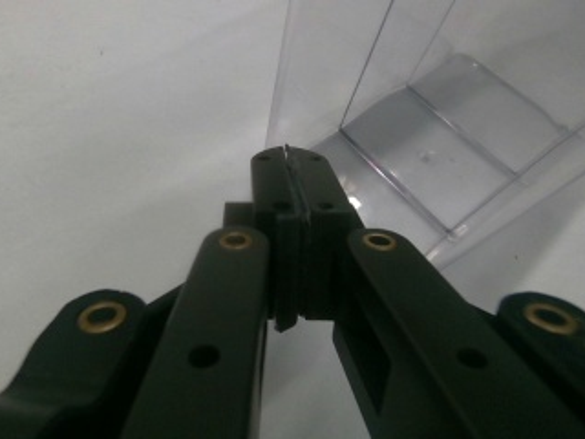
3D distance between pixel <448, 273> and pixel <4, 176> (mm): 149
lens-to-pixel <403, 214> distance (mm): 142
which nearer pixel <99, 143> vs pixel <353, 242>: pixel <353, 242>
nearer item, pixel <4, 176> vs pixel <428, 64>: pixel <4, 176>
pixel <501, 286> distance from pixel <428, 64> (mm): 103
